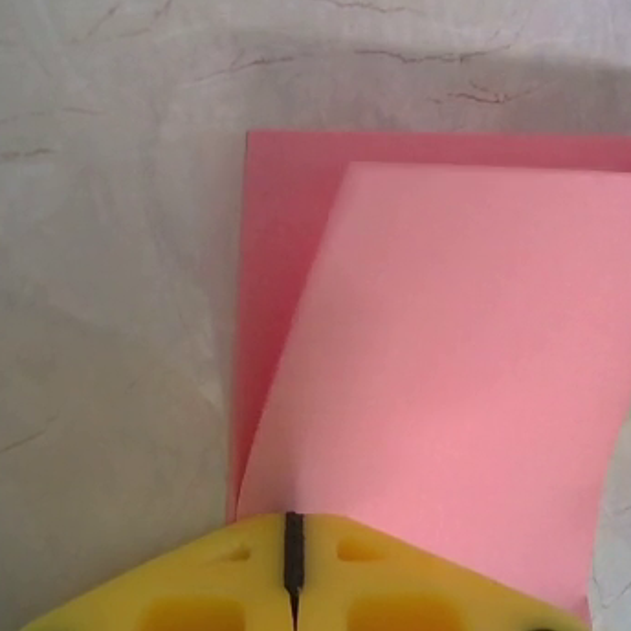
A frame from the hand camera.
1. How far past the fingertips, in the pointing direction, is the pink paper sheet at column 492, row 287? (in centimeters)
2.5 centimeters
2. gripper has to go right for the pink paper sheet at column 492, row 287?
yes
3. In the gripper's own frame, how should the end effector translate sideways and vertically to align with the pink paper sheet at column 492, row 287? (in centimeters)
2.9 centimeters right / 2.6 centimeters up
